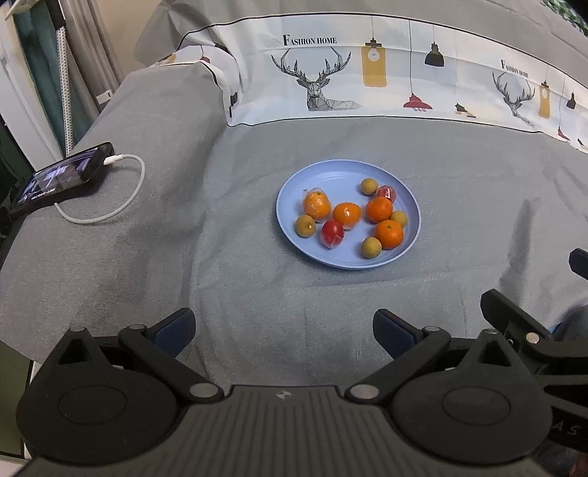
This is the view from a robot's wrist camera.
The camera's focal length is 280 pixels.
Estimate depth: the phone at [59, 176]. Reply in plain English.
From the viewpoint of this photo, the phone at [59, 176] is 221mm away.
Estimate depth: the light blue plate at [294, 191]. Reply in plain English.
From the viewpoint of this photo, the light blue plate at [294, 191] is 393mm away.
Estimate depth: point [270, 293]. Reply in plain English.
From the viewpoint of this photo, point [270, 293] is 314mm away.
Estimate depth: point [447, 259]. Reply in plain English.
From the viewpoint of this photo, point [447, 259] is 318mm away.
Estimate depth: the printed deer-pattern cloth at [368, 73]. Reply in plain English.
From the viewpoint of this photo, the printed deer-pattern cloth at [368, 73] is 554mm away.
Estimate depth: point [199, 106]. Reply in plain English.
From the viewpoint of this photo, point [199, 106] is 378mm away.
